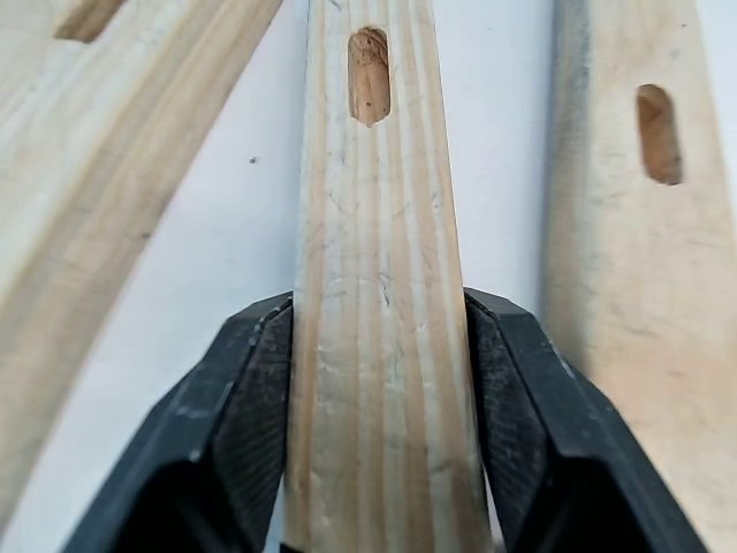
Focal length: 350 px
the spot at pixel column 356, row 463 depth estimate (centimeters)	7
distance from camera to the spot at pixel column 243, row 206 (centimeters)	11
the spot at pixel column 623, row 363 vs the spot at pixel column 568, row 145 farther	spot at pixel column 568, row 145
